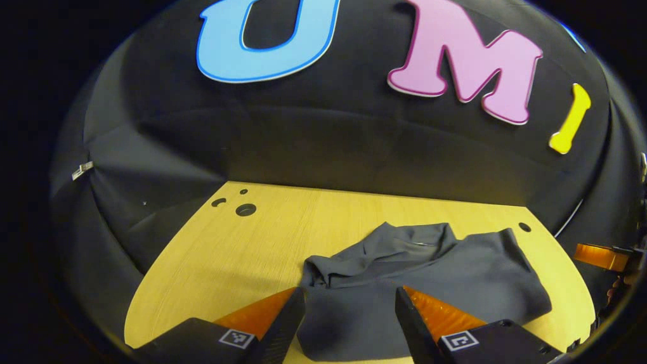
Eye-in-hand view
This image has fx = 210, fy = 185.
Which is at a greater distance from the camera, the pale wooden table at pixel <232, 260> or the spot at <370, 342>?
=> the pale wooden table at pixel <232, 260>
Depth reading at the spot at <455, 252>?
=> approx. 35.8 cm
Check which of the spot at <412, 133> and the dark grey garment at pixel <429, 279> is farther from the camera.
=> the spot at <412, 133>
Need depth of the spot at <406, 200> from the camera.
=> approx. 53.4 cm
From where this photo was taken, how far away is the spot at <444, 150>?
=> approx. 40.8 cm
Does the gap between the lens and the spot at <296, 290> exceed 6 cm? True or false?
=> true
